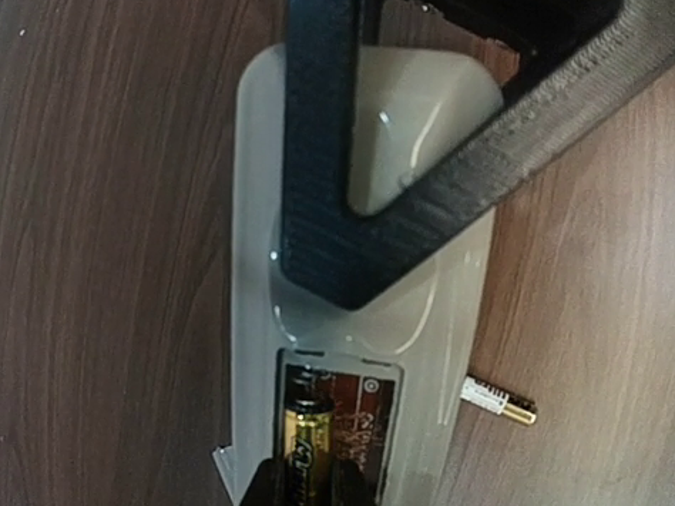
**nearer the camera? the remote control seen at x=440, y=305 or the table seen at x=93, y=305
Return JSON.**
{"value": "remote control"}

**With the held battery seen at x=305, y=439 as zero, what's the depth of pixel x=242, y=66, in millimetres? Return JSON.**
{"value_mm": 170}

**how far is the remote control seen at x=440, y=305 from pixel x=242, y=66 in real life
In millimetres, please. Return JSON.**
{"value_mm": 221}

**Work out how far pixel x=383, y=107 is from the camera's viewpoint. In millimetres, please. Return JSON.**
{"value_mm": 75}

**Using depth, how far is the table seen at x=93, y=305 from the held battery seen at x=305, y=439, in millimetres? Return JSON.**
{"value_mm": 262}

